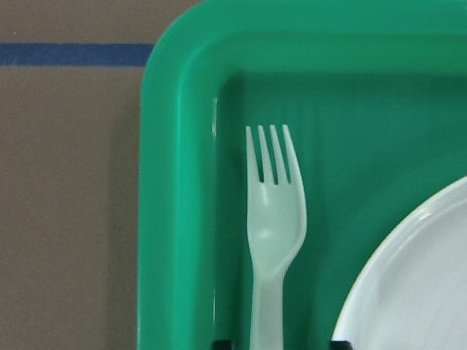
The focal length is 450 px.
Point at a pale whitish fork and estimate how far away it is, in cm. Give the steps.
Position in the image: (275, 198)
Edges: (248, 240), (304, 239)
Span in pixels = √((304 - 248)² + (240 - 239)²) = 56 px
Physical span ≈ 2.1 cm
Distance = focal length × physical span / span in pixels = 450 × 2.1 / 56 = 16.9 cm
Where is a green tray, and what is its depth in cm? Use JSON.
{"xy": [403, 92], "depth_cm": 18.4}
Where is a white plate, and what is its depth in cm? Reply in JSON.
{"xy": [461, 281], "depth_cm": 17.7}
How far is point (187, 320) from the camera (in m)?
0.166
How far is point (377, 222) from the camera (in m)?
0.185
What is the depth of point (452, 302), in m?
0.177
